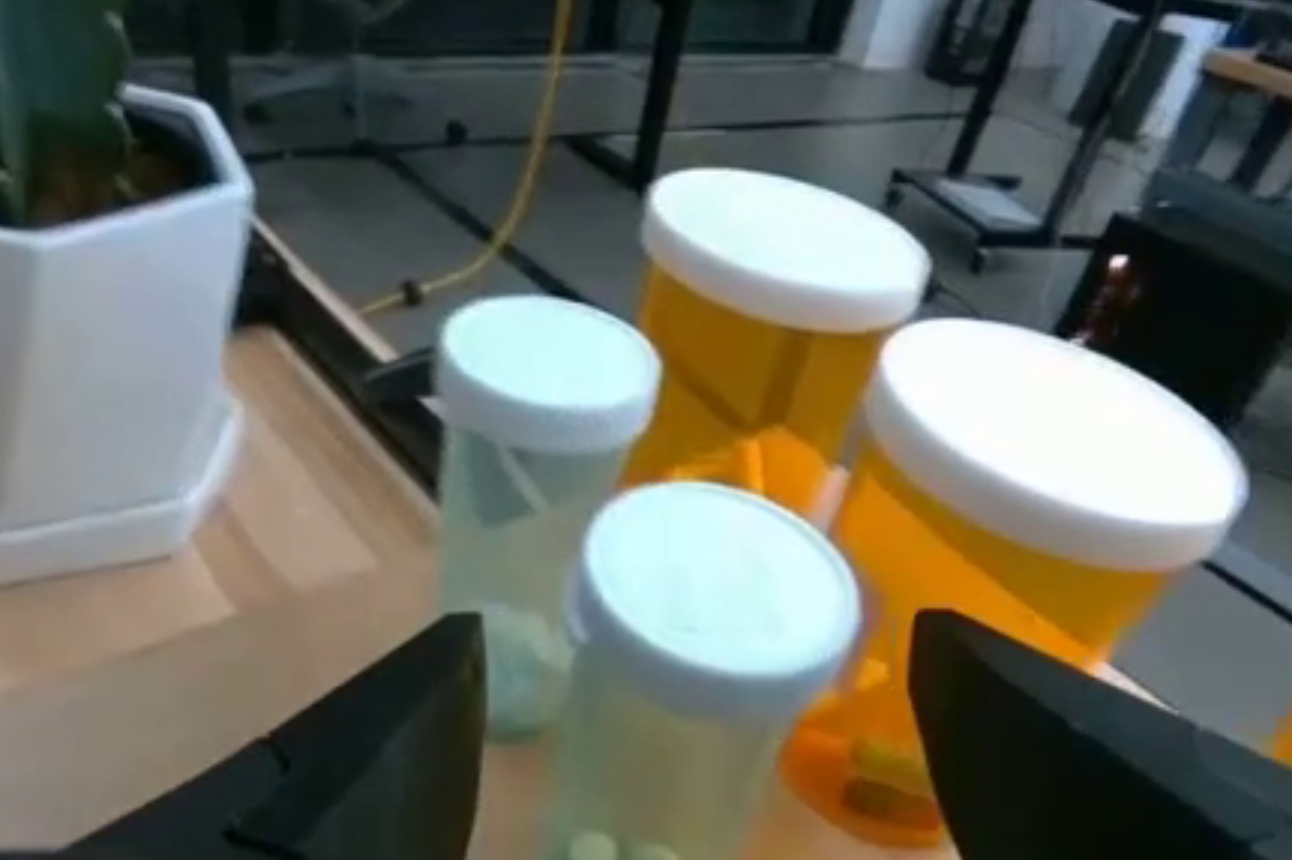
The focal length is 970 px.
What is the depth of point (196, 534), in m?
0.373
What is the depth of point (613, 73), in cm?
386.1
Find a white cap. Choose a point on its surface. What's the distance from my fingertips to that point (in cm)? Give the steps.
Where the fingertips would meet: at (717, 649), depth ~ 10.9 cm
White cap: at (771, 244), depth ~ 14.5 cm
Ahead = object depth - fingertip depth = 14.5 - 10.9 = 3.6 cm
Right of the fingertips ~ 1.2 cm
Down from the fingertips ~ -5.4 cm
Total distance = sqrt(ahead**2 + right**2 + down**2) = sqrt(3.6**2 + 1.2**2 + (-5.4)**2) = 6.6 cm
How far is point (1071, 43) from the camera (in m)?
4.867
